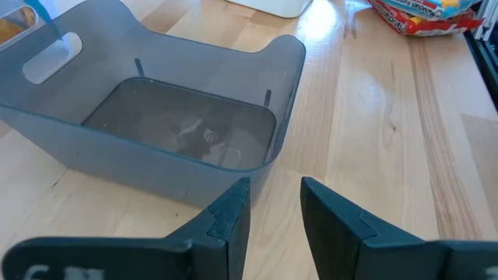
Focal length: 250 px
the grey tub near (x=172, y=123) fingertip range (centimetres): 16.5
